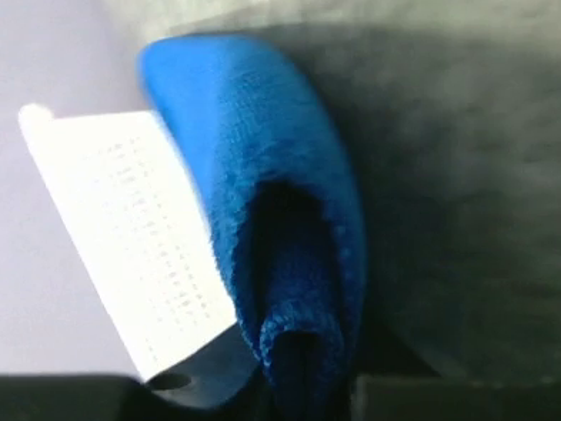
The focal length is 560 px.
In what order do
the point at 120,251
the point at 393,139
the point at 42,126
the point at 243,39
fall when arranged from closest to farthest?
the point at 393,139, the point at 243,39, the point at 42,126, the point at 120,251

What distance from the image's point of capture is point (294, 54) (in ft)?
0.50

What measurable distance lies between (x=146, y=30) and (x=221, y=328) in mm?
298

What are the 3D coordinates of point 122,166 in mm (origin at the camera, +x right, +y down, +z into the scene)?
(-137, -39, 505)

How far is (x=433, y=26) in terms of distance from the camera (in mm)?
88

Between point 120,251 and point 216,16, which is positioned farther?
point 120,251

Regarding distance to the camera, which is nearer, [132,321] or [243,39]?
[243,39]

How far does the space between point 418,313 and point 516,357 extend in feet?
0.13

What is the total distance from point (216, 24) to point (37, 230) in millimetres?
585

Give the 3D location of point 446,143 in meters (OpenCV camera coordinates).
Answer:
(0.030, -0.012, 0.099)

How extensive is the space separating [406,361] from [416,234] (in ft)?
0.16

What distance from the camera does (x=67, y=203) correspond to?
1.569 feet

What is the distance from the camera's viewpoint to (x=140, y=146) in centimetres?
51.6

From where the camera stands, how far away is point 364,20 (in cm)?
10.9

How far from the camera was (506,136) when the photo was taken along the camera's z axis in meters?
0.08

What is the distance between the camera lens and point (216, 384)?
0.07 metres

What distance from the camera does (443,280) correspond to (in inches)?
4.81

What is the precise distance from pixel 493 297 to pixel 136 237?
1.451ft

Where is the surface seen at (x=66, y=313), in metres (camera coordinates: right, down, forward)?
(-0.272, 0.131, 0.747)

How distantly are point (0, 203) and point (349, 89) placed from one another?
26.62 inches

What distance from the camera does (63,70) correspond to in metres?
0.70

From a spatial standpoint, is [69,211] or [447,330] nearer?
[447,330]

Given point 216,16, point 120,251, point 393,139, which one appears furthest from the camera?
point 120,251
